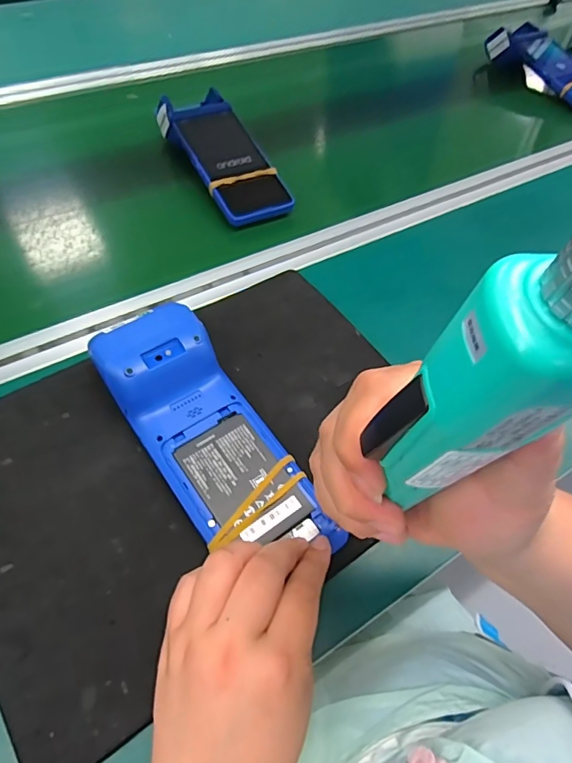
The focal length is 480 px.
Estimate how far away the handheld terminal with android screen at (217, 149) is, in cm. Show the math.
Edge pixels: (165, 96), (261, 222)
Actual size ≈ 18.7 cm
Size in pixels = √((261 − 165)² + (222 − 96)²) = 158 px
Distance from the camera = focal length × actual size / size in pixels = 480 × 18.7 / 158 = 56.8 cm
